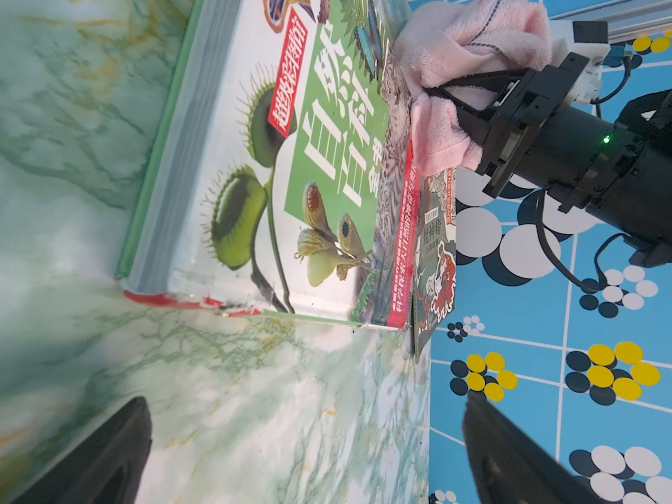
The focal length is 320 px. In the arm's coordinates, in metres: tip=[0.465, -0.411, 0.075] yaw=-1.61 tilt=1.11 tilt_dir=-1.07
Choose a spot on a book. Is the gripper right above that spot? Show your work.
Book: at (313, 170)
Spot straight below the gripper: (189, 378)
Gap right in the image ≈ 0.037 m
Gap up in the image ≈ 0.076 m
Image right, in the arm's axes = (cos(yaw), sin(yaw)) = (cos(-1.61), sin(-1.61)) = (-0.039, -0.999)
Image up, in the arm's axes = (-sin(yaw), cos(yaw)) = (0.999, -0.039)
Move = gap right × image right + gap up × image up = 0.037 × (-0.039, -0.999) + 0.076 × (0.999, -0.039) = (0.074, -0.040) m
Target = tip + move = (0.465, -0.411) + (0.074, -0.040) = (0.539, -0.451) m
Distance to move = √(0.074² + (-0.040)²) = 0.084 m
Lined up (within 0.02 m)? 0.084 ≥ 0.02, so no
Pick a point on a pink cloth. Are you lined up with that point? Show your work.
Pink cloth: at (466, 42)
Spot straight below the gripper: (189, 378)
Gap right in the image ≈ 0.206 m
Gap up in the image ≈ 0.195 m
Image right, in the arm's axes = (cos(yaw), sin(yaw)) = (cos(-1.61), sin(-1.61)) = (-0.039, -0.999)
Image up, in the arm's axes = (-sin(yaw), cos(yaw)) = (0.999, -0.039)
Move = gap right × image right + gap up × image up = 0.206 × (-0.039, -0.999) + 0.195 × (0.999, -0.039) = (0.187, -0.213) m
Target = tip + move = (0.465, -0.411) + (0.187, -0.213) = (0.652, -0.624) m
Distance to move = √(0.187² + (-0.213)²) = 0.283 m
Lined up (within 0.02 m)? 0.283 ≥ 0.02, so no
